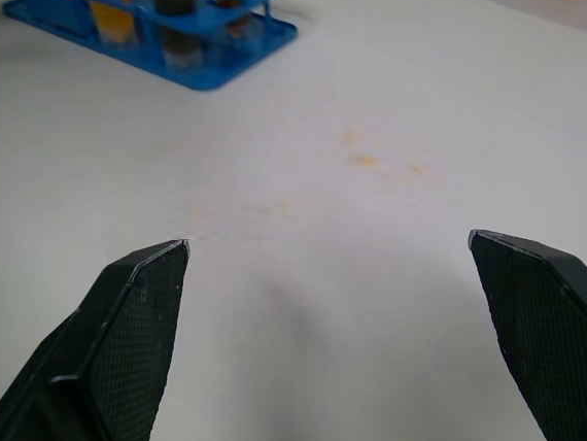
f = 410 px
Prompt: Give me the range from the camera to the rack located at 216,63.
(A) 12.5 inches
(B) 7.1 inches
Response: (A) 12.5 inches

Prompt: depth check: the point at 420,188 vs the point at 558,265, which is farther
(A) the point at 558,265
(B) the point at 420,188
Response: (B) the point at 420,188

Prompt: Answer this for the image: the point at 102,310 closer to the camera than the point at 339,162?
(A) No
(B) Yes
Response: (B) Yes

